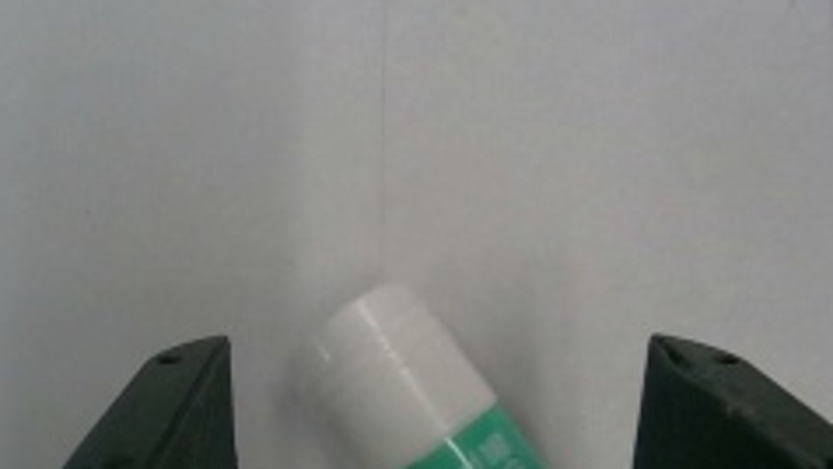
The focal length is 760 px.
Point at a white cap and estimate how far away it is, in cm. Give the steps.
Position in the image: (393, 390)
Edge pixels: (336, 312), (434, 445)
Size in the image = √((434 − 336)² + (445 − 312)²) = 165 px
Physical size ≈ 2.5 cm
Distance from the camera = focal length × physical size / size in the image = 760 × 2.5 / 165 = 11.5 cm
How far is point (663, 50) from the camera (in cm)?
15.1
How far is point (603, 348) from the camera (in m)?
0.140
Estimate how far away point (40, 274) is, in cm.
14.2
